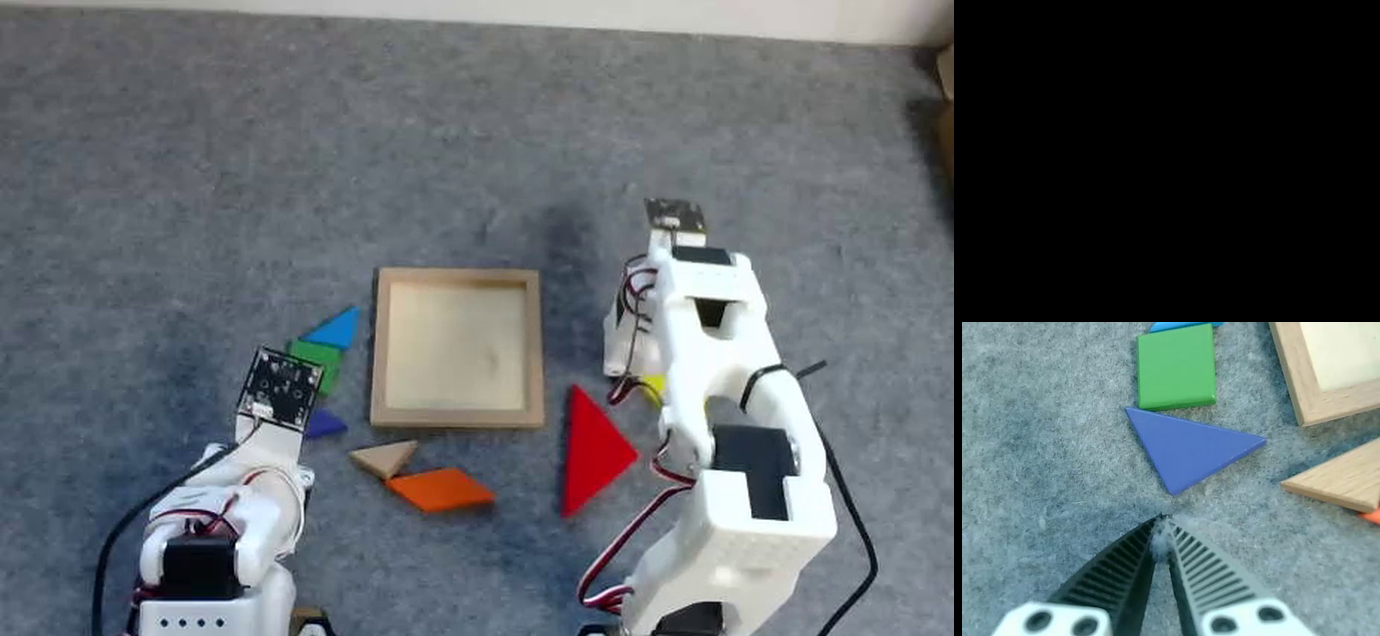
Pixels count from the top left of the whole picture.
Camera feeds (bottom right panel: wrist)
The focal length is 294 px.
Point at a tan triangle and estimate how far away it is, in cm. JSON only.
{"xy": [1347, 480], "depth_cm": 11.1}
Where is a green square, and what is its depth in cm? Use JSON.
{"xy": [1177, 366], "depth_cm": 13.0}
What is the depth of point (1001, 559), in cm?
14.9
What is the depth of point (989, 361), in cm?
16.1
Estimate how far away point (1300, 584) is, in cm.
12.1
